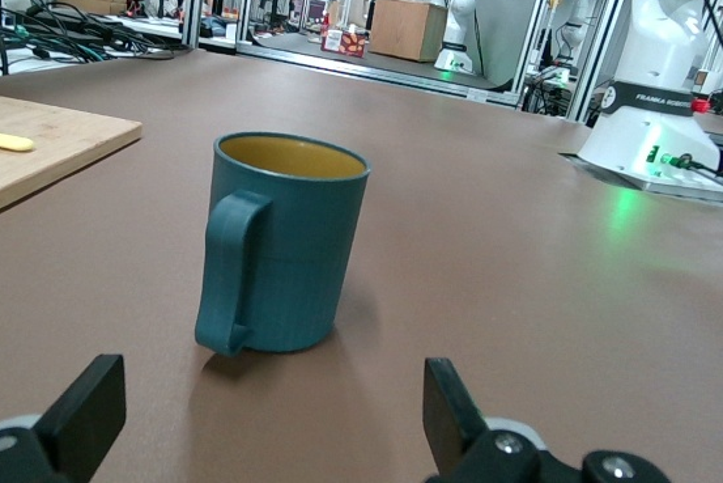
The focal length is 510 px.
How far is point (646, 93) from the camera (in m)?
0.78
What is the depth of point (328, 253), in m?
0.25
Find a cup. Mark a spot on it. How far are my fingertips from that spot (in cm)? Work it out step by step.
Where the fingertips would meet: pixel (276, 366), depth ~ 16.4 cm
Cup: pixel (285, 189), depth ~ 22.6 cm
Forward = object depth - fingertip depth = 22.6 - 16.4 = 6.2 cm
Right of the fingertips ~ 0.0 cm
Down from the fingertips ~ -5.6 cm
Straight-line distance = sqrt(forward**2 + right**2 + down**2) = sqrt(6.2**2 + 0.0**2 + (-5.6)**2) = 8.4 cm
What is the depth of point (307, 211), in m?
0.23
